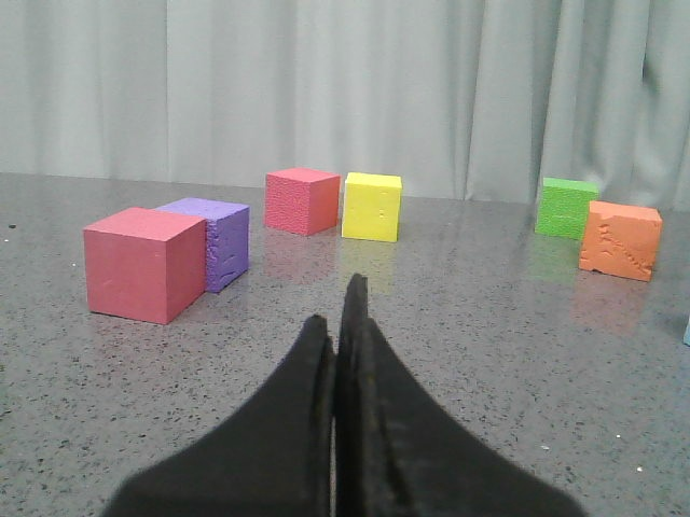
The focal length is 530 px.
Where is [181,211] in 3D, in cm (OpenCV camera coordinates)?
(-12.9, -1.8, 41.6)

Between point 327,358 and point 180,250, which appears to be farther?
point 180,250

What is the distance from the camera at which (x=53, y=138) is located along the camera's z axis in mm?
764

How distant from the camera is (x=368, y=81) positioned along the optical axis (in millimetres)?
757

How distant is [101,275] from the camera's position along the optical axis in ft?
1.19

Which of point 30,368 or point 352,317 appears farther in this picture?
point 30,368

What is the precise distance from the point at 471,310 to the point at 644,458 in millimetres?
168

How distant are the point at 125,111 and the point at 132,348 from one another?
0.52 m

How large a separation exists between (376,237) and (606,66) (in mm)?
467

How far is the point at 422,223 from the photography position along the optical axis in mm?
663

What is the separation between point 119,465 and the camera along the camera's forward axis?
236 millimetres

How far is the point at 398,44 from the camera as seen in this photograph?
74.5 centimetres

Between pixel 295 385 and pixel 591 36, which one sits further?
pixel 591 36

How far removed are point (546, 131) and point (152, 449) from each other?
2.316 ft

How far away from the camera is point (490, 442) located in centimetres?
26.8

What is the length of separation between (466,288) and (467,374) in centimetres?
14.4

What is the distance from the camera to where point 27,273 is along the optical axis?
0.43 meters

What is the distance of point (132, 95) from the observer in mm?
751

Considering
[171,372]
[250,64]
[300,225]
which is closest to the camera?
[171,372]

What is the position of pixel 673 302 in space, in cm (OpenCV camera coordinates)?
(28.6, 5.9, 46.7)

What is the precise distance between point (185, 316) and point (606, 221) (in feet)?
1.29

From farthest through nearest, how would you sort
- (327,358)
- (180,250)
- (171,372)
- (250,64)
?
(250,64)
(180,250)
(171,372)
(327,358)

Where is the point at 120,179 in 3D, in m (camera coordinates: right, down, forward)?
(-0.330, -0.081, 0.777)
